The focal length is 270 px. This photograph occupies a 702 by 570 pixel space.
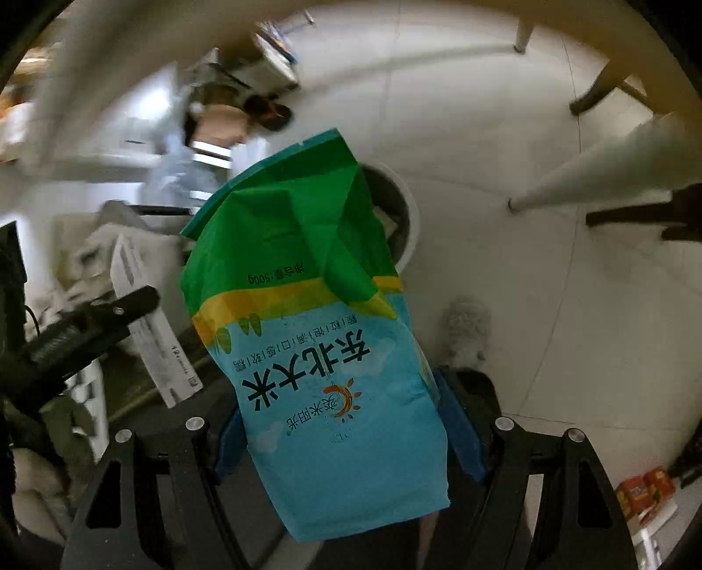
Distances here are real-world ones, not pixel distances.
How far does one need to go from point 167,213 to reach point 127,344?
0.433 metres

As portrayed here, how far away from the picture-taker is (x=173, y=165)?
2.072 feet

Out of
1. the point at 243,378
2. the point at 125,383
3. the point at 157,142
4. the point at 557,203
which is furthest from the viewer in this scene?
the point at 157,142

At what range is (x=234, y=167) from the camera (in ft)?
2.458

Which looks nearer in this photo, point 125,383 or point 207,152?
point 125,383

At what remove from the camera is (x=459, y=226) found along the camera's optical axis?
0.618m

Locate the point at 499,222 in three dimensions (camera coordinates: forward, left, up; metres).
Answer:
(0.582, -0.377, 0.186)

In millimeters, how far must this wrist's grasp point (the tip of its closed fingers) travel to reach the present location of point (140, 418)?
574

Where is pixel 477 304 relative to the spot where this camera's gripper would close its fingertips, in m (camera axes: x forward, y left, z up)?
(0.507, -0.329, 0.018)

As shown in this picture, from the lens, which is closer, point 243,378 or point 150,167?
point 243,378

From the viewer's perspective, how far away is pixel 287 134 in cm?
70.8

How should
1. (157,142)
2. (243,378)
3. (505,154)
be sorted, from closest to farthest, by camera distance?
(243,378), (505,154), (157,142)

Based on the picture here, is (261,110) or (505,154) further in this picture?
(261,110)

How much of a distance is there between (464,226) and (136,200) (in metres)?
1.012

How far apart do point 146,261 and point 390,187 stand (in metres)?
0.444

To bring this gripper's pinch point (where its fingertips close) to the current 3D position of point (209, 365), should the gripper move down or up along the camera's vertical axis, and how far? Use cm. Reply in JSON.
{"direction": "down", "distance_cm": 14.1}

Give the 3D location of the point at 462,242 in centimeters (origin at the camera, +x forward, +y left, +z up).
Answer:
(62.2, -28.3, 13.6)

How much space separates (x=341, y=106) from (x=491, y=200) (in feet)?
1.604

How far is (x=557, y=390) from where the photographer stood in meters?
0.593

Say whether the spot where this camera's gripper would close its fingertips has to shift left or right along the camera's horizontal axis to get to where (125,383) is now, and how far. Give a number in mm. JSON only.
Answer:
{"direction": "left", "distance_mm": 530}

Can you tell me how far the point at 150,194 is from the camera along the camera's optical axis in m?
0.647

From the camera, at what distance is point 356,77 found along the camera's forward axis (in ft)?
2.004

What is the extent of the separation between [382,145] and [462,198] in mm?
250

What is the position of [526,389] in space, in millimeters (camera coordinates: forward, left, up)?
(624, -513, -262)

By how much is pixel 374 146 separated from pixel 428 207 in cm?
22.0

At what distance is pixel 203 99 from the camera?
1.884 ft

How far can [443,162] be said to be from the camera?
59.7 cm
